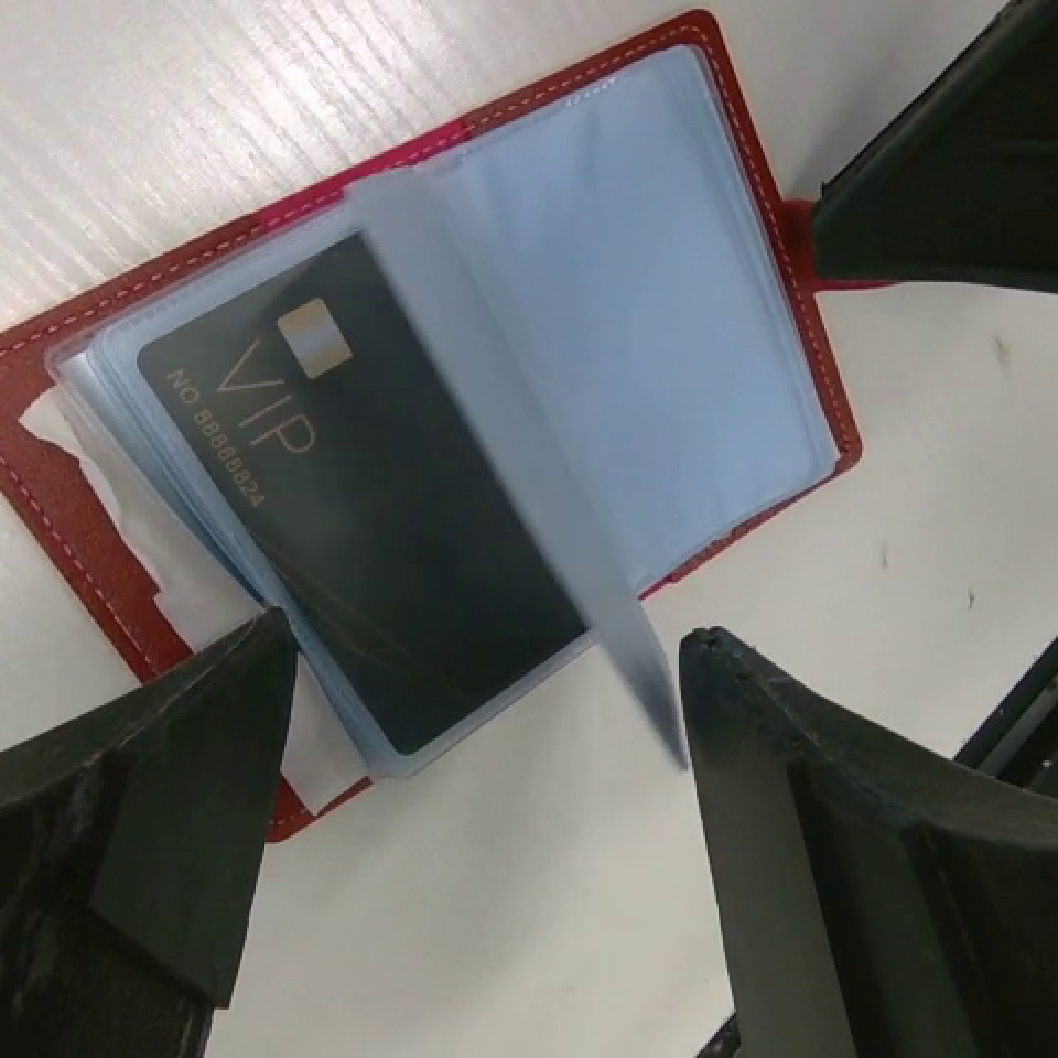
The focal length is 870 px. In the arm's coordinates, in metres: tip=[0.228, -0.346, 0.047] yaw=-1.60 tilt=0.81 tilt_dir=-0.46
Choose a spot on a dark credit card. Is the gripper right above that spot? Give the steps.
Dark credit card: pixel (300, 391)
Where the gripper would land: (462, 623)
Error right in the picture ≈ -0.029 m
Error up in the picture ≈ 0.044 m
Picture right, in the arm's axes = (cos(yaw), sin(yaw)) = (cos(-1.60), sin(-1.60)) = (-0.029, -1.000)
Picture up, in the arm's axes = (-sin(yaw), cos(yaw)) = (1.000, -0.029)
Move = error right × picture right + error up × picture up = -0.029 × (-0.029, -1.000) + 0.044 × (1.000, -0.029) = (0.045, 0.028) m
New position = tip + move = (0.228, -0.346) + (0.045, 0.028) = (0.273, -0.318) m
Distance to move = √(0.045² + 0.028²) = 0.053 m
Lined up (within 0.02 m)? 0.053 ≥ 0.02, so no
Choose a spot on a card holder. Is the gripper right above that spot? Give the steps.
Card holder: pixel (664, 527)
Where the gripper would land: (462, 623)
Error right in the picture ≈ 0.045 m
Error up in the picture ≈ 0.016 m
Picture right, in the arm's axes = (cos(yaw), sin(yaw)) = (cos(-1.60), sin(-1.60)) = (-0.029, -1.000)
Picture up, in the arm's axes = (-sin(yaw), cos(yaw)) = (1.000, -0.029)
Move = error right × picture right + error up × picture up = 0.045 × (-0.029, -1.000) + 0.016 × (1.000, -0.029) = (0.015, -0.045) m
New position = tip + move = (0.228, -0.346) + (0.015, -0.045) = (0.243, -0.391) m
Distance to move = √(0.015² + (-0.045)²) = 0.047 m
Lined up (within 0.02 m)? 0.047 ≥ 0.02, so no
